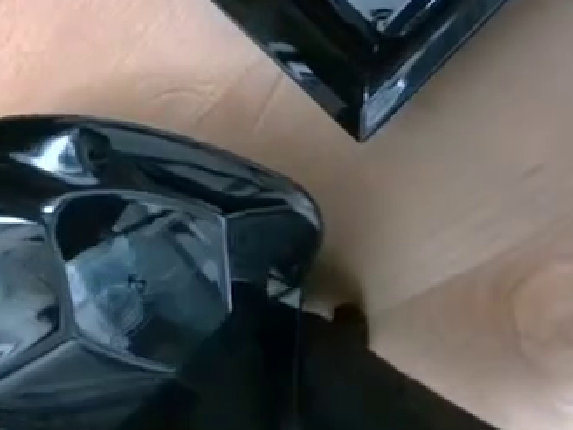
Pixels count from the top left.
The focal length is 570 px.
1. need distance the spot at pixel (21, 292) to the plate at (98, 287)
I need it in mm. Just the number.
16
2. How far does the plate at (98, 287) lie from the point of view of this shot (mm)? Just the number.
96
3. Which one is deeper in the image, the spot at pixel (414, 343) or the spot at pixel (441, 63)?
spot at pixel (414, 343)
